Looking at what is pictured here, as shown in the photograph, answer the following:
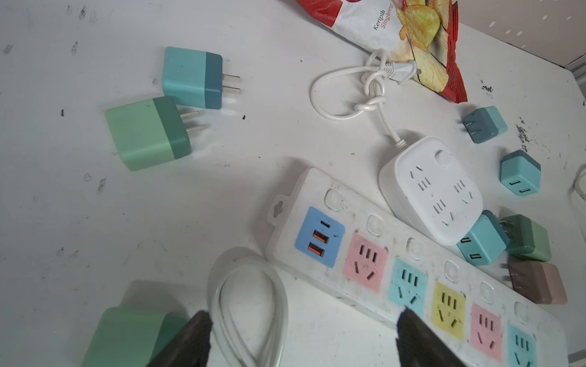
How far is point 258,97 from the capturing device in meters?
0.249

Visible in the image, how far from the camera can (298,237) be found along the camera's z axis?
18.6 centimetres

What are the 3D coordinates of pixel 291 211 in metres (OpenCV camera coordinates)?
(-0.001, 0.020, 0.192)

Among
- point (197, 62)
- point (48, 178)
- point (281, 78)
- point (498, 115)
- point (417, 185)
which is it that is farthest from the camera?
point (498, 115)

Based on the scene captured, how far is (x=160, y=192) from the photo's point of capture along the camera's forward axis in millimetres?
193

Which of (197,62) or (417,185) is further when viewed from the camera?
(417,185)

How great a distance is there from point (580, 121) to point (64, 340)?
811 mm

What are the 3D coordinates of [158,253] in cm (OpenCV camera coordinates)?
(-9.6, 4.7, 17.9)

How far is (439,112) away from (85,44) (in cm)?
40.0

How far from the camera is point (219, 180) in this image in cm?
21.0

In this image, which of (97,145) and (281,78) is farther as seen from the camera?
(281,78)

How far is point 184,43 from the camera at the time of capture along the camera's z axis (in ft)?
0.799

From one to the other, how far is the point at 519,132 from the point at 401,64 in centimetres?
25.6

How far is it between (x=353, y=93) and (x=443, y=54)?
16.5 centimetres

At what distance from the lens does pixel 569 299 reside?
11.62 inches

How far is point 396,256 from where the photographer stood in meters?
0.206

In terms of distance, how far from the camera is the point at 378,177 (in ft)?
0.863

